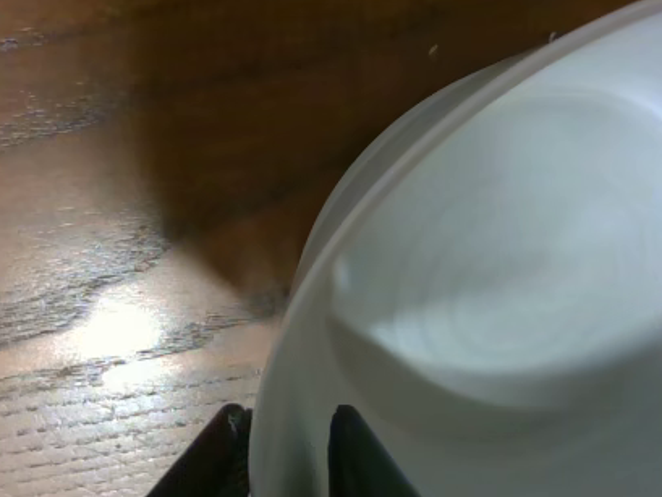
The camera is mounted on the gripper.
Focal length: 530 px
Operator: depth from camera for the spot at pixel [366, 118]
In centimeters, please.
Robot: 10.1 cm
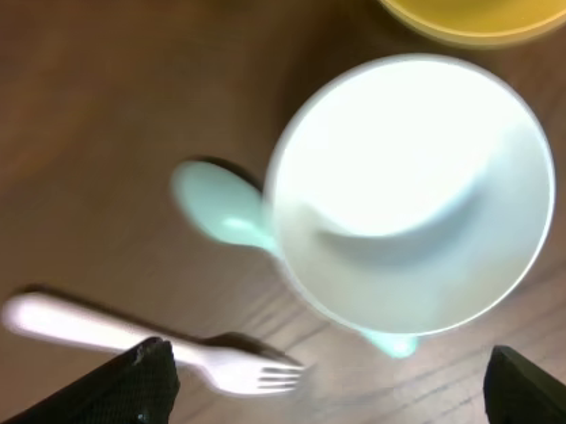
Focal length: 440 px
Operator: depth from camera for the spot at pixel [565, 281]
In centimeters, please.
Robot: 22.9 cm
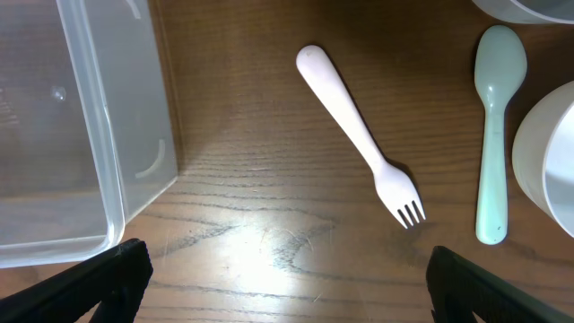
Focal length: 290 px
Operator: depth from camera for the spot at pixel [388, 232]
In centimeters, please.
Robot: 23.4 cm
